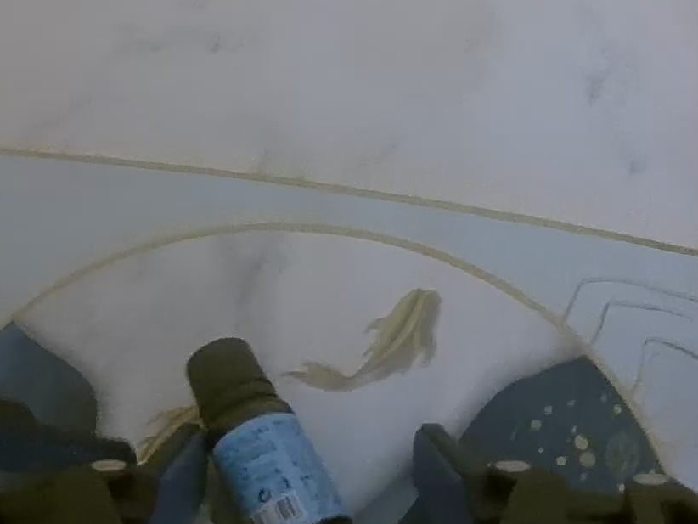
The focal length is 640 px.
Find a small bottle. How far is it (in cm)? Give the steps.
Location: (267, 462)
Edges: (218, 469), (303, 431)
Apparent span = √((303 - 218)² + (469 - 431)²) = 93 px
Actual span ≈ 2.1 cm
Distance = focal length × actual span / apparent span = 640 × 2.1 / 93 = 14.5 cm
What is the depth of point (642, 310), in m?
0.194
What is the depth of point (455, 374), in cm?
18.5
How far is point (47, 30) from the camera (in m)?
0.339
